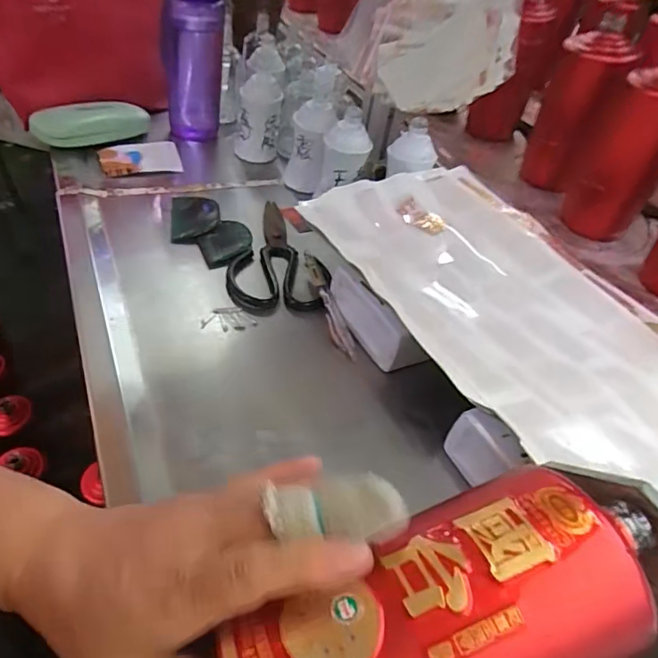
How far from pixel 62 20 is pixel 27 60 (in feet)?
0.271

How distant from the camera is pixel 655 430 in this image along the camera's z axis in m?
0.391

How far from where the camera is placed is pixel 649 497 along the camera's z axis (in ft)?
0.855

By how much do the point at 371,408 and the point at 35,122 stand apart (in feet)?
1.724

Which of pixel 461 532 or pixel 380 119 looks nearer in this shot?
pixel 461 532

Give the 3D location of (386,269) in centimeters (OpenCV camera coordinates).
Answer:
(4.9, -5.3, 47.6)

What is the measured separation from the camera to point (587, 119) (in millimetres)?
648

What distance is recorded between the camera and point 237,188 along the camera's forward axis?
0.655 metres

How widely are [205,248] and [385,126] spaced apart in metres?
0.282

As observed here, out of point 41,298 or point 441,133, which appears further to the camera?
point 41,298

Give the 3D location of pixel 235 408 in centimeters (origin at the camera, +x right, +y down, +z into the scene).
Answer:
(-8.4, 7.0, 45.6)

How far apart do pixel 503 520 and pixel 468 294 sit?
29.1 cm

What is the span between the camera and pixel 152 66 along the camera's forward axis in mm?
710

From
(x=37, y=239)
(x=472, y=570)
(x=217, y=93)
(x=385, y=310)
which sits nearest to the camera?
(x=472, y=570)

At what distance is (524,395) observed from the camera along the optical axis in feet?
1.266

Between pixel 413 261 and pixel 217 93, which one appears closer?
pixel 413 261

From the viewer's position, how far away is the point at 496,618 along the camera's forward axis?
20.2 cm

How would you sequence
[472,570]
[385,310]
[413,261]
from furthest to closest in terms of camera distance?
[413,261] > [385,310] > [472,570]

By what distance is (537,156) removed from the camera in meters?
0.695

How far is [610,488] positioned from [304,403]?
24.8 cm

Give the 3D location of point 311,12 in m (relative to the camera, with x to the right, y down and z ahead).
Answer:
(-0.040, -0.650, 1.083)

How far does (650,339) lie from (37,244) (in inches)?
66.05

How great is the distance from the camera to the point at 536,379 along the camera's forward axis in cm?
40.2
